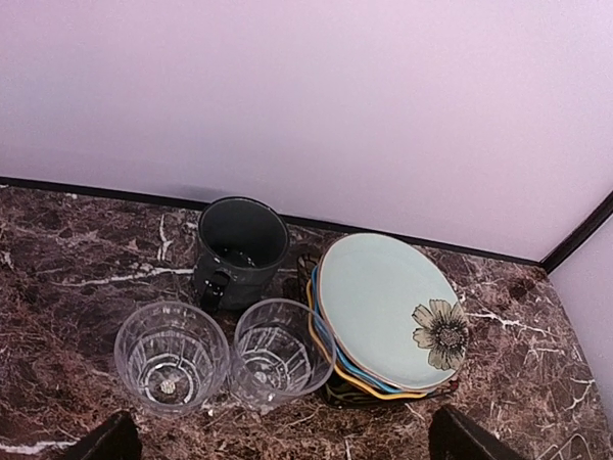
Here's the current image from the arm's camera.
Operator: Which way is the mug, left or right of the gripper jaws?
Robot: left
Operator: Sideways, where's the flower compared to the fingertips? (in inches)
Robot: right by 7.3
